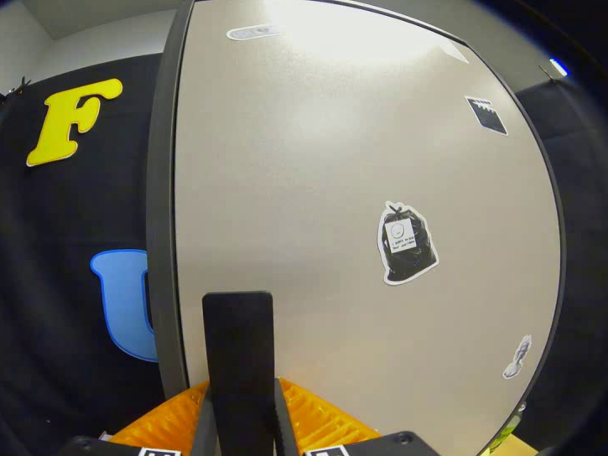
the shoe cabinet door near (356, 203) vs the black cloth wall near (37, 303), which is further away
black cloth wall
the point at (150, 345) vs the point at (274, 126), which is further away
point at (150, 345)
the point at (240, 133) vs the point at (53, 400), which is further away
point at (53, 400)
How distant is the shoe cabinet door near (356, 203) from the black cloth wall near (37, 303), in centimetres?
73.2
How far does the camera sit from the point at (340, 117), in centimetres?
15.9
